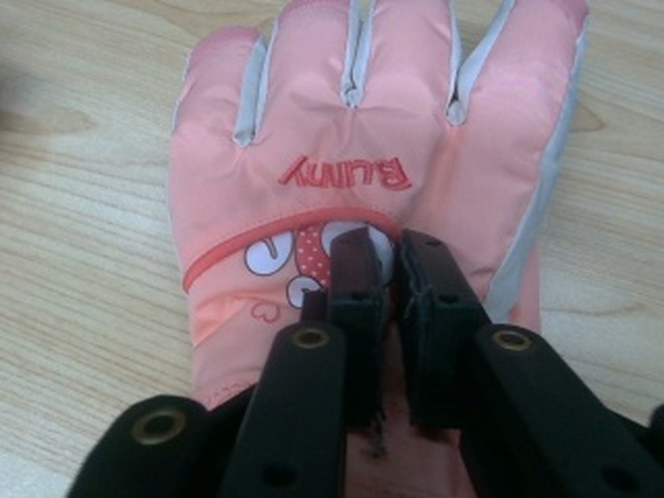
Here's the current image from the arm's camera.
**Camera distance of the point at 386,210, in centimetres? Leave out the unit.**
10.2

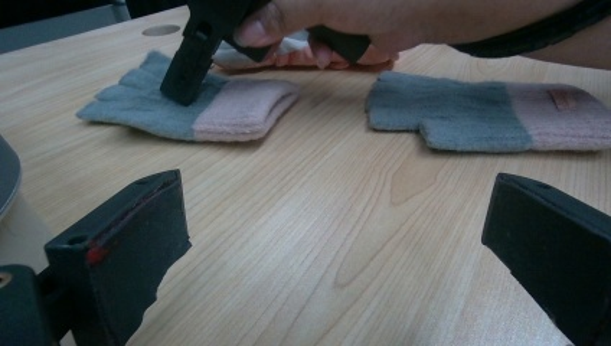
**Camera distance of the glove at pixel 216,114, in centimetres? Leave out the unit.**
21.8

